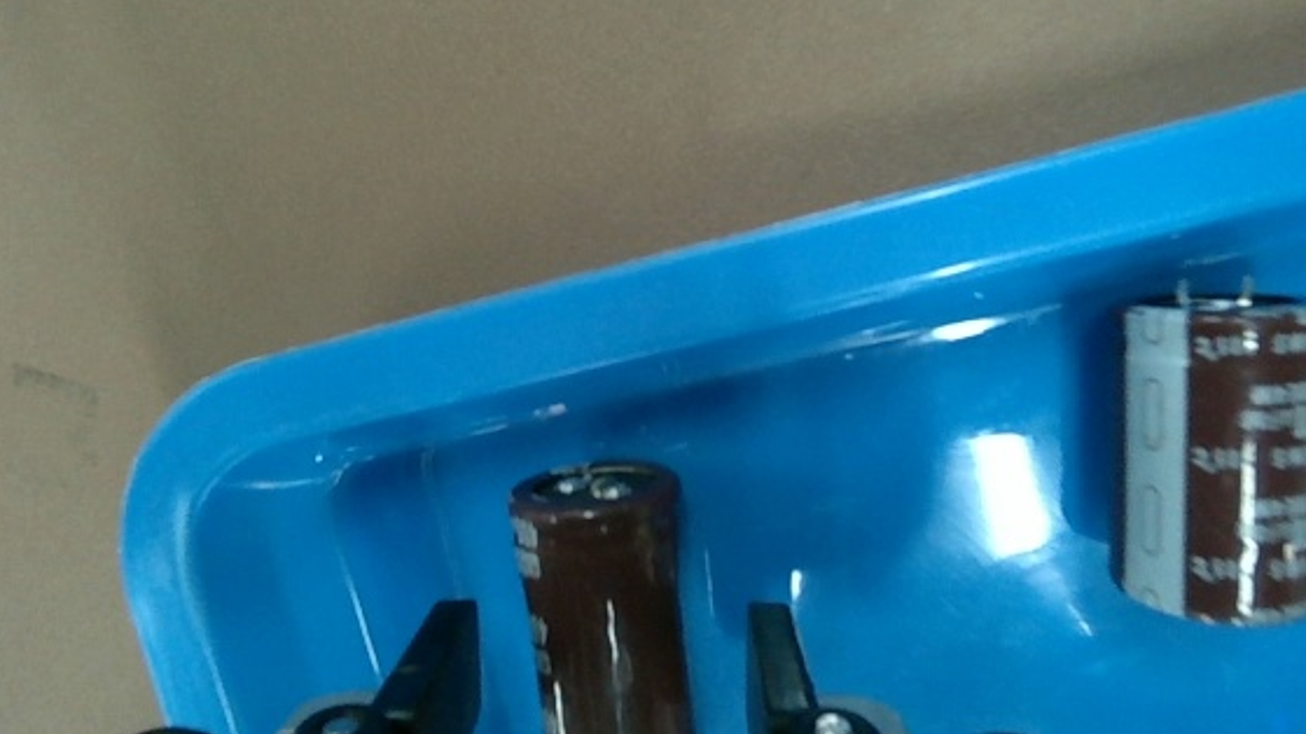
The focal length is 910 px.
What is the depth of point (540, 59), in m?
0.165
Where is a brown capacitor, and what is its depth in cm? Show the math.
Location: (606, 653)
Edge pixels: (536, 667), (685, 655)
Apparent span = sqrt((685 - 536)^2 + (667 - 655)^2) = 149 px
Physical span ≈ 2.4 cm
Depth = focal length * physical span / apparent span = 910 * 2.4 / 149 = 14.7 cm
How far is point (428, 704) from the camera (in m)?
0.130
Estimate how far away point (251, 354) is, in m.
0.181
